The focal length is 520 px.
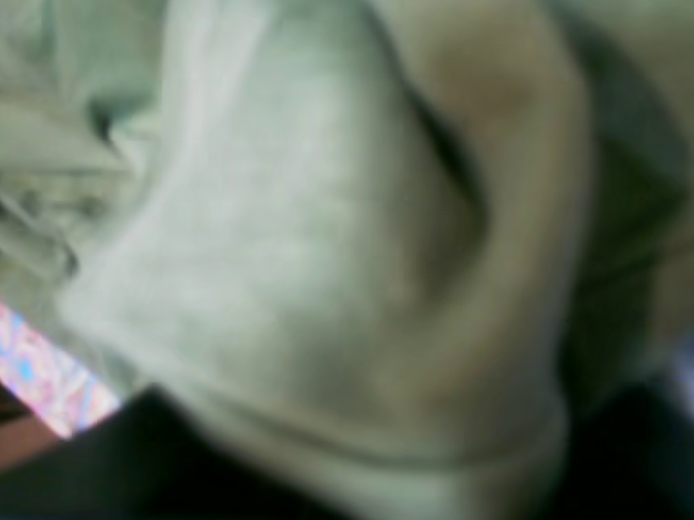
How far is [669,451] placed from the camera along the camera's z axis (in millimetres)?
53

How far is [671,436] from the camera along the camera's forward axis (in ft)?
0.180

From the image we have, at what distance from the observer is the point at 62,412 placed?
10.61 inches

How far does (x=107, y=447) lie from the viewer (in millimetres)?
60

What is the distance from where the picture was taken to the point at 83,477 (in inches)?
2.15

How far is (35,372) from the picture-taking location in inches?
11.22

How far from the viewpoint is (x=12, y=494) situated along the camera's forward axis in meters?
0.051

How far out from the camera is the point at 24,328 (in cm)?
28.8
